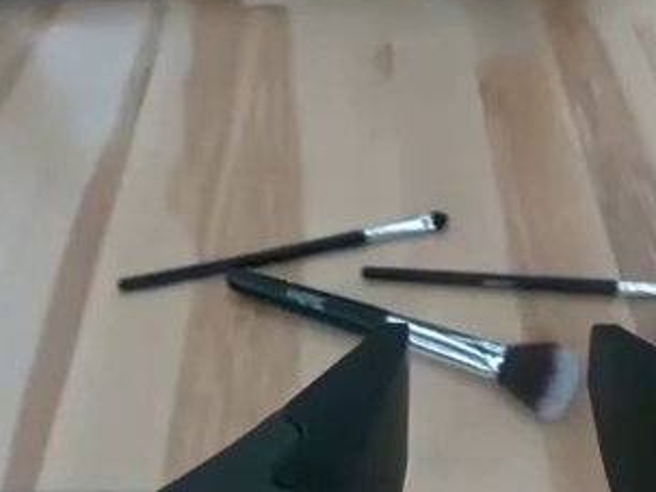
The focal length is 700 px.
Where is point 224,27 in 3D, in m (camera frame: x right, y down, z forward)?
(-0.058, -0.126, 0.414)

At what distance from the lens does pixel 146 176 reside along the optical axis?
0.35 meters

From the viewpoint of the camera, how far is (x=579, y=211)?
0.30 m

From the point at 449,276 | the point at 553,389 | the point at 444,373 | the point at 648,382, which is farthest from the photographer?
the point at 449,276

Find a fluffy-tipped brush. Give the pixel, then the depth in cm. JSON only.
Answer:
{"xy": [473, 354], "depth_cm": 25.8}

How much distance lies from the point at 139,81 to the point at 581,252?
9.87 inches

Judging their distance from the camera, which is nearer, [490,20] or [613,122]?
[613,122]

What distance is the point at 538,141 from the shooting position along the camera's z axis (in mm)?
325

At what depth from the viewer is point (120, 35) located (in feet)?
1.38

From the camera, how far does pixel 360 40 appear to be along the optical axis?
391mm

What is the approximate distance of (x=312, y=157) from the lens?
34.0 cm

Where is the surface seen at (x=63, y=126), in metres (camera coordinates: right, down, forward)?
(-0.132, -0.061, 0.377)

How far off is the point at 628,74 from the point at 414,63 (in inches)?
4.45

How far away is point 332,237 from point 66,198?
0.13 metres

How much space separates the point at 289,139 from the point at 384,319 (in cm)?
12.0

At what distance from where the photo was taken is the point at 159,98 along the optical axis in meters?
0.38

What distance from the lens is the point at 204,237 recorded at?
0.32 m

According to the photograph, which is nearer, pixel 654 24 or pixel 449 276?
pixel 449 276
